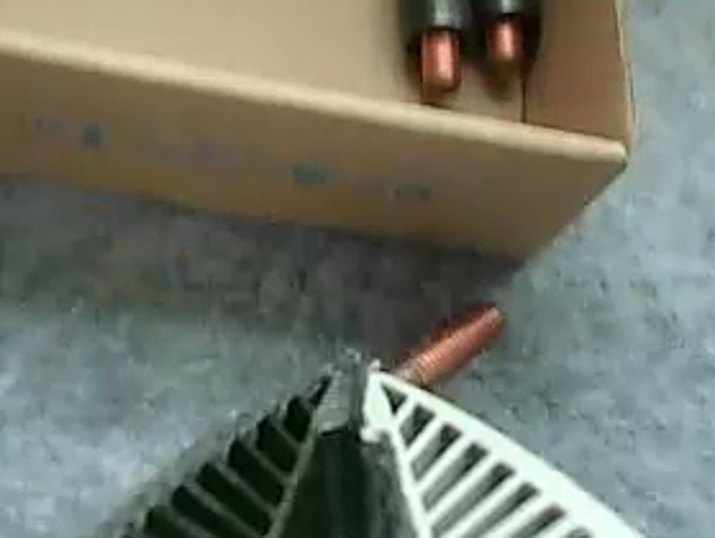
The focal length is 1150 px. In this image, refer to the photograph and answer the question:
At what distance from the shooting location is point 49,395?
0.756 feet

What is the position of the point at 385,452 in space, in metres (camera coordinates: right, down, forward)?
(0.003, 0.019, 0.118)

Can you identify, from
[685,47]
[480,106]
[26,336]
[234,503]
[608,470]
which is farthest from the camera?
[685,47]

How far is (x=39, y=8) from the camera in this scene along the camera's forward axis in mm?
265

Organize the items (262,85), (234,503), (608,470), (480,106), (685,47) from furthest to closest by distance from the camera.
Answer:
(685,47) → (480,106) → (608,470) → (262,85) → (234,503)

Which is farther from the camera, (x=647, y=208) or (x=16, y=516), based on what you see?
(x=647, y=208)

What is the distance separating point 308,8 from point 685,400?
0.438 feet

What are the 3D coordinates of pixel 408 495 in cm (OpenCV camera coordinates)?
(0.5, 2.1, 10.9)

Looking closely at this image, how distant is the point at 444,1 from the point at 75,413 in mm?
131

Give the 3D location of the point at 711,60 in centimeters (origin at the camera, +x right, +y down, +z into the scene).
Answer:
(10.2, -6.0, 32.7)

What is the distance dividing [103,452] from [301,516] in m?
0.124

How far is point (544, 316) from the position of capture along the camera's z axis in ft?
0.896

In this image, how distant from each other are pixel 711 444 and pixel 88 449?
14.3 cm

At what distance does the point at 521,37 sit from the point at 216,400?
0.118m

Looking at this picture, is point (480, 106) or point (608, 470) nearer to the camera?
point (608, 470)

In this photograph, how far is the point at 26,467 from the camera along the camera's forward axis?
0.224 metres

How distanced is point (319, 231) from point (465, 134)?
5.4cm

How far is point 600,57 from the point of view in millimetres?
249

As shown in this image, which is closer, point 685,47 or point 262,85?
point 262,85

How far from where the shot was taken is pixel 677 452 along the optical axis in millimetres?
268

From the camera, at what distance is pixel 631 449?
0.265 metres

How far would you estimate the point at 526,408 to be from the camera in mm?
261

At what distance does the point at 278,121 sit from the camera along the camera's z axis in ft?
0.718
